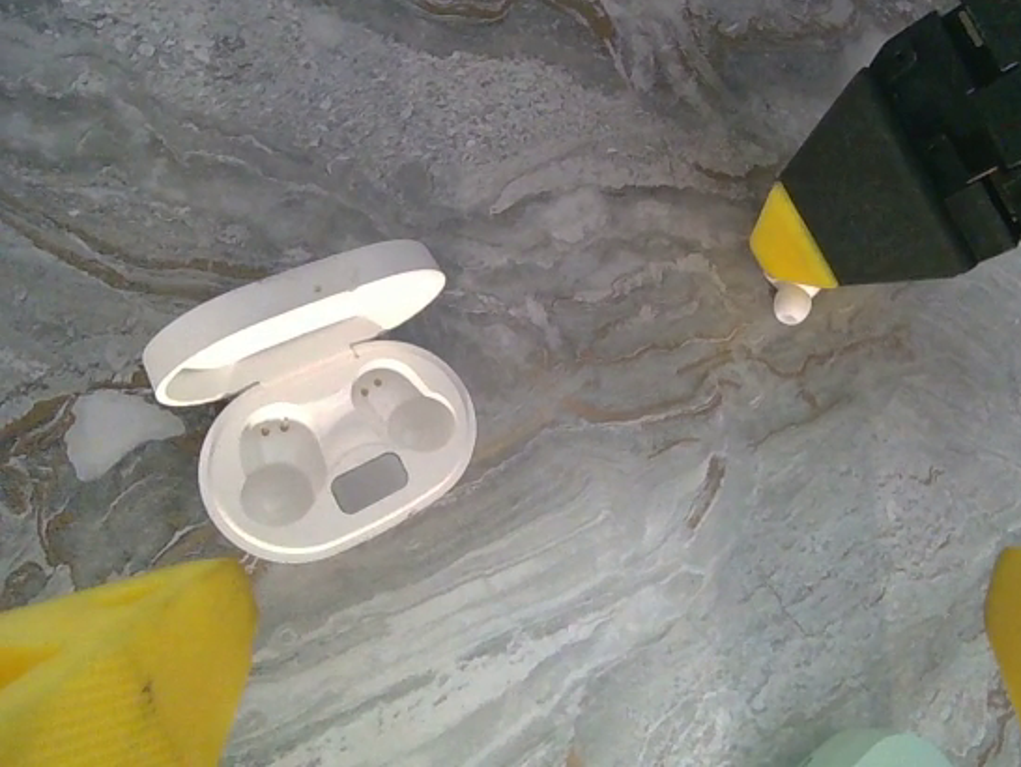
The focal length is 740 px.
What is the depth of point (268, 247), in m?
0.187
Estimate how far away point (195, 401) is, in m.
0.148
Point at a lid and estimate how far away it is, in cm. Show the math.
Location: (290, 318)
Endpoints: (148, 374), (437, 266)
Size in pixels = sqrt((437 - 148)^2 + (374 - 266)^2) = 309 px
True size: about 5.6 cm
Depth = focal length * true size / size in pixels = 740 * 5.6 / 309 = 13.4 cm
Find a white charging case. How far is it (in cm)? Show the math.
Location: (345, 434)
Endpoints: (200, 459), (433, 356)
Size in pixels = sqrt((433 - 200)^2 + (459 - 356)^2) = 255 px
True size: about 5.3 cm
Depth = focal length * true size / size in pixels = 740 * 5.3 / 255 = 15.4 cm
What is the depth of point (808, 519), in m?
0.224
